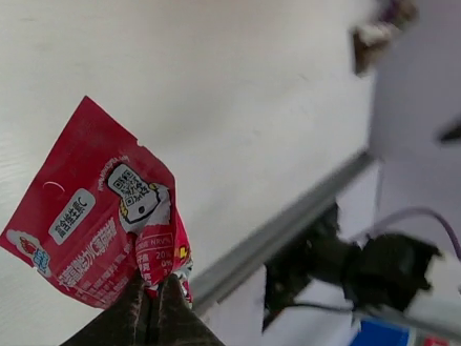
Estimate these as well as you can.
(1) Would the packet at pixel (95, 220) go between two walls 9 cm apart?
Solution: Yes.
